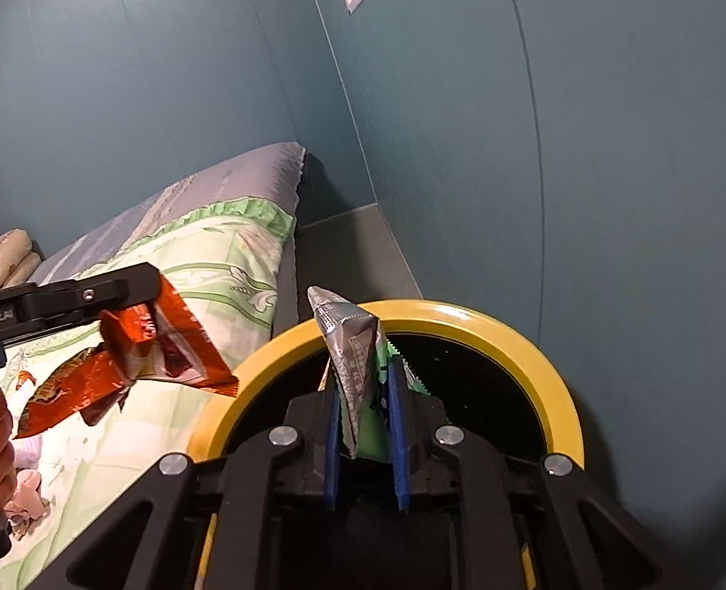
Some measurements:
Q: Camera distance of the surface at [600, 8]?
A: about 0.093 meters
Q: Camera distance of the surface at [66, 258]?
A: about 1.316 meters
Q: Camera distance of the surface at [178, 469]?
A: about 0.067 meters
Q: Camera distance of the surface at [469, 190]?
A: about 0.392 meters
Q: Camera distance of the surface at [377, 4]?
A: about 0.429 meters
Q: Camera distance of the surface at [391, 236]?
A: about 1.494 meters
